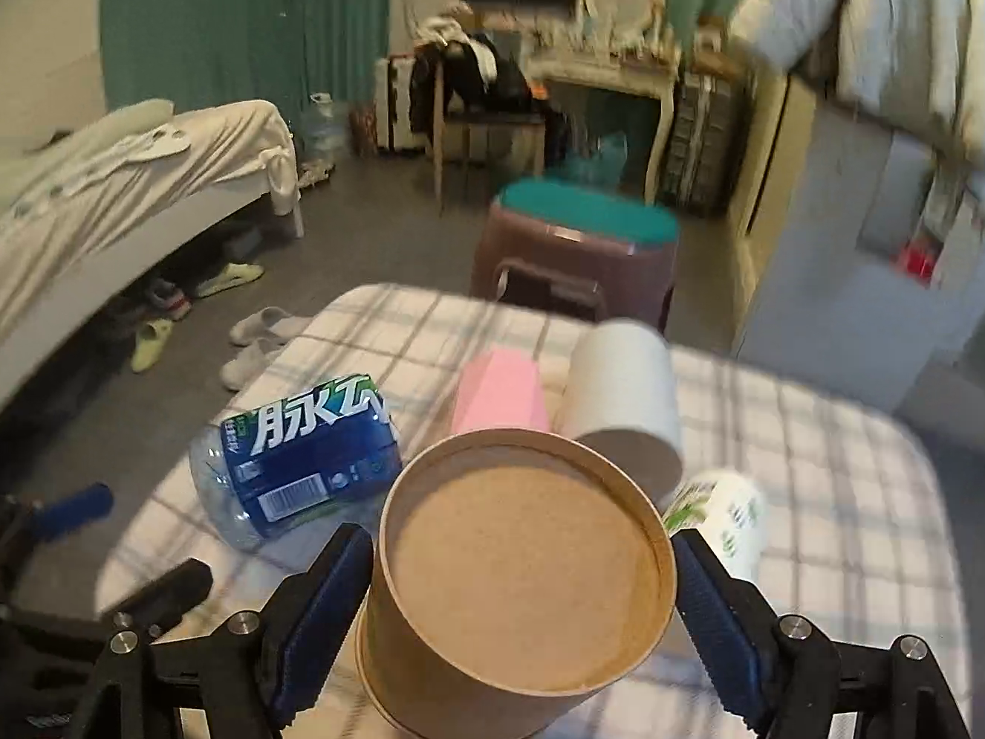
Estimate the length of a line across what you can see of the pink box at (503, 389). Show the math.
Physical span: about 4.9 cm
Edges: (456, 391), (541, 389)
Span in the image = sqrt((541 - 456)^2 + (391 - 389)^2) = 85 px
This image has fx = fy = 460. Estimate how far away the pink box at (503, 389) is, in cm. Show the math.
Depth = focal length * physical span / span in the image = 460 * 4.9 / 85 = 26.5 cm
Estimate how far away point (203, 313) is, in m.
1.236
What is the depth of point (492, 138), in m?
2.269
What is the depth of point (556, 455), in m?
0.132
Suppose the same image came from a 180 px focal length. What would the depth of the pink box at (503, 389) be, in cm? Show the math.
Depth = focal length * physical span / span in the image = 180 * 4.9 / 85 = 10.4 cm
